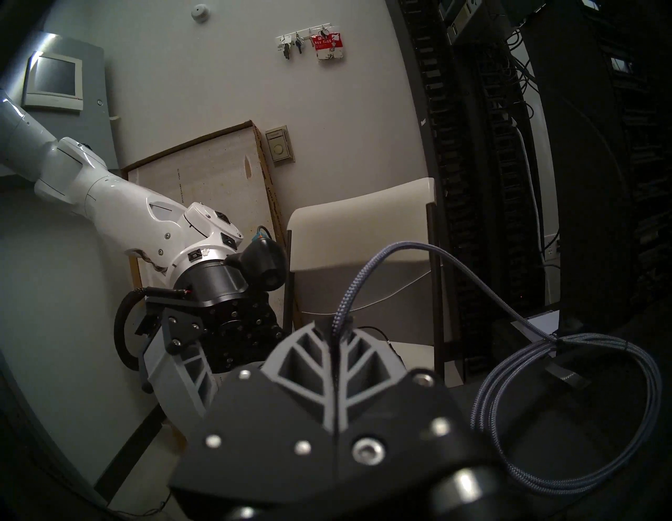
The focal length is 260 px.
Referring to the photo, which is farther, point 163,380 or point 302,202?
point 302,202

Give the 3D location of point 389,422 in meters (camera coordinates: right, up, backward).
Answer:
(0.014, -0.042, -0.059)

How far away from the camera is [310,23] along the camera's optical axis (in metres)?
0.856

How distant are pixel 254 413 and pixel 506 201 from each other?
100.8cm

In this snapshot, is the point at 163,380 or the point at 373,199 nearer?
the point at 163,380

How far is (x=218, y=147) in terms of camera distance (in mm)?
906

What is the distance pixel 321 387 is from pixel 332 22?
3.954 ft

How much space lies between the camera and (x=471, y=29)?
0.580 metres

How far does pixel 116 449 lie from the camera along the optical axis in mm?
800

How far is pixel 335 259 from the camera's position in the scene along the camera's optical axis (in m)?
0.804

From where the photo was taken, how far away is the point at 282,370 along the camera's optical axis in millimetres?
83

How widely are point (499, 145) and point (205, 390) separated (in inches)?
39.42

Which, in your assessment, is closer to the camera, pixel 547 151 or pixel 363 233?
pixel 363 233

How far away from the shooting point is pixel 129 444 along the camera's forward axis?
33.96 inches

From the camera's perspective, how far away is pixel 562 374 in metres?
0.197

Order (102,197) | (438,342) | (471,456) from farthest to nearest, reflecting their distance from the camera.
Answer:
(438,342) → (102,197) → (471,456)

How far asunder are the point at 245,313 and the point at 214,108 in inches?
41.65

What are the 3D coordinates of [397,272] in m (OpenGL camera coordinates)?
(0.280, -0.076, -1.084)

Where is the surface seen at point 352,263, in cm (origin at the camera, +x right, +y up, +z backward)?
(6.1, -2.8, -78.3)

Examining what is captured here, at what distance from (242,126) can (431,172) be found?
0.702m

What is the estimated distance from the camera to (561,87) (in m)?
0.250

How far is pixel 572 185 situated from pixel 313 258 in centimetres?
67.3

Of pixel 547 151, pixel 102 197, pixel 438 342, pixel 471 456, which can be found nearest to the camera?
pixel 471 456
